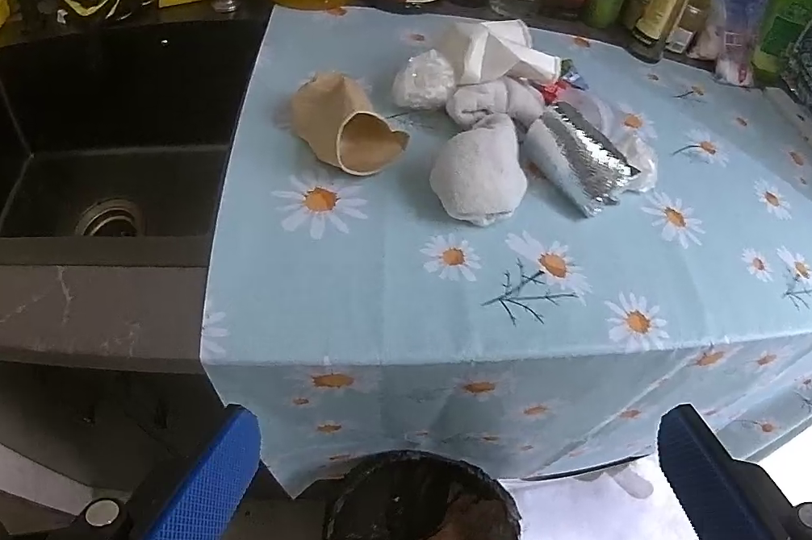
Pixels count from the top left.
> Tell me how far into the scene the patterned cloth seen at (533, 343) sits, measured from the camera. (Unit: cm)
32.3 cm
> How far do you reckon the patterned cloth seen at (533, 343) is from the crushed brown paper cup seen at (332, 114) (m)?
0.210 m
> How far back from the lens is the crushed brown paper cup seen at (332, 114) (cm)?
33.0 cm
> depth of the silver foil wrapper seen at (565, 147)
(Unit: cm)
37.0 cm
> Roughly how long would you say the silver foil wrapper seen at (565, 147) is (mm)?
88 mm
